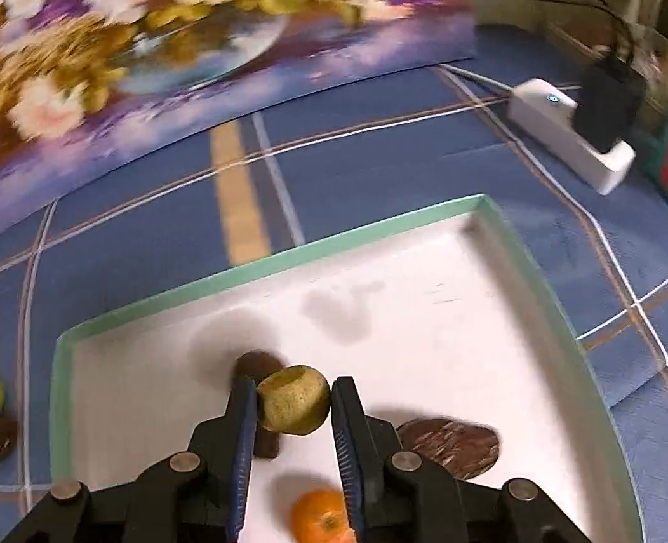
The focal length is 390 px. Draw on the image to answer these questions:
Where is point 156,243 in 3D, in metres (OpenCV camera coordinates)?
(-0.133, -0.022, 0.272)

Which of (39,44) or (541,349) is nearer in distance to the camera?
(541,349)

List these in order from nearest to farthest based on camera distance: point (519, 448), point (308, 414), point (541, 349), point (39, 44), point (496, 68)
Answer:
point (308, 414), point (519, 448), point (541, 349), point (39, 44), point (496, 68)

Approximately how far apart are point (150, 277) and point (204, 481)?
21.8cm

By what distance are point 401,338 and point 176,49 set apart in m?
0.303

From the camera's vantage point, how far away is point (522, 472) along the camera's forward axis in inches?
6.47

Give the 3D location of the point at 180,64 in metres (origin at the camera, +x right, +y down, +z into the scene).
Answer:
(-0.133, -0.190, 0.297)

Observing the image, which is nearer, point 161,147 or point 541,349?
point 541,349

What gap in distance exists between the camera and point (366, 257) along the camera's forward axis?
0.779 feet

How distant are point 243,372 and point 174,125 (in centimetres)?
26.5

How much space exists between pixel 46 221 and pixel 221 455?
0.376 meters

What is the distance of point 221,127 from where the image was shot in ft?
1.139

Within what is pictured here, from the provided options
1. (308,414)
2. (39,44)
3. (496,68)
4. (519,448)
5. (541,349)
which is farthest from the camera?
(496,68)

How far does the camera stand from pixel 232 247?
25.5 cm

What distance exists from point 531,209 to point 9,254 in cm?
48.2

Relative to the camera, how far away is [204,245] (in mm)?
262

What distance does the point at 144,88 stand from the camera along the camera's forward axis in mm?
300

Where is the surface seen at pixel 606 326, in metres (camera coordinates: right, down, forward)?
(0.173, 0.031, 0.200)

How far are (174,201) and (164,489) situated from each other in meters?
0.273

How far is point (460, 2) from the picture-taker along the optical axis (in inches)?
12.47

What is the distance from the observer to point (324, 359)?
21.2cm

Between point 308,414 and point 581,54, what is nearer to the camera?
point 308,414

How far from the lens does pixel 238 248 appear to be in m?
0.254
